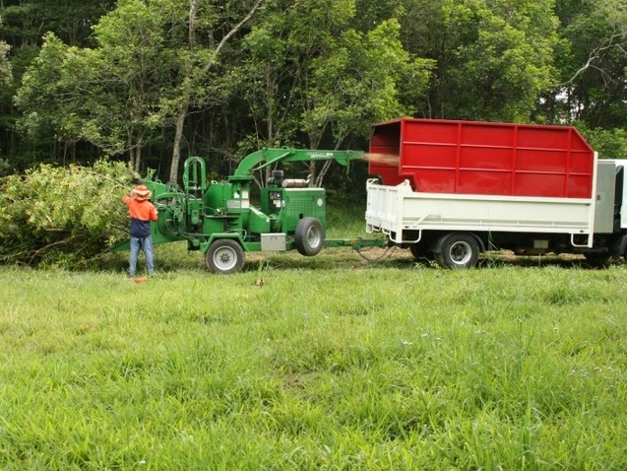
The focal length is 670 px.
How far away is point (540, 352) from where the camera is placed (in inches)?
201

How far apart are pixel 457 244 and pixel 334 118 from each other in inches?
312

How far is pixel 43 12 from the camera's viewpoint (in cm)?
2597

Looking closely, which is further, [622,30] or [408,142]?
[622,30]

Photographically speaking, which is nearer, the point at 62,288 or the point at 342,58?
the point at 62,288

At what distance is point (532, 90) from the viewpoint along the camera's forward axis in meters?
22.4

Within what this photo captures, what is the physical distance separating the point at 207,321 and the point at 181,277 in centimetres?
427

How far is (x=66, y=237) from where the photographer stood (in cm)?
1213

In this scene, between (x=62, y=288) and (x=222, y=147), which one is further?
(x=222, y=147)

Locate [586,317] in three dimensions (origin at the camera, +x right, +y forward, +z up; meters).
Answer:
(2.69, 6.85, -0.81)

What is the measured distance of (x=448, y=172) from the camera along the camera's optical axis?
12632mm

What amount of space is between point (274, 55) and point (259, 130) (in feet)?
15.3

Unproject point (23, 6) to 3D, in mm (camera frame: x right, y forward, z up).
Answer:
(-11330, 25369, 8937)

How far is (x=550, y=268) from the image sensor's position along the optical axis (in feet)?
37.8

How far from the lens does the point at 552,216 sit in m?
13.0

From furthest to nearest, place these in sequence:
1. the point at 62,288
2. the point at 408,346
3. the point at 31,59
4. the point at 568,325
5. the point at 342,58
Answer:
1. the point at 31,59
2. the point at 342,58
3. the point at 62,288
4. the point at 568,325
5. the point at 408,346

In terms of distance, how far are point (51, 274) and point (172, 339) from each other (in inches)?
247

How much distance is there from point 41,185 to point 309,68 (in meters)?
11.1

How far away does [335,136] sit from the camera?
21464 millimetres

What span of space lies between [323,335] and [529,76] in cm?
1845

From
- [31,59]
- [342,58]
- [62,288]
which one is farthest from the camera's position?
[31,59]

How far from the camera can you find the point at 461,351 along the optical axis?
5.10 m

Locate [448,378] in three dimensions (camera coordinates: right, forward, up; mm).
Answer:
(903, 4606, -964)
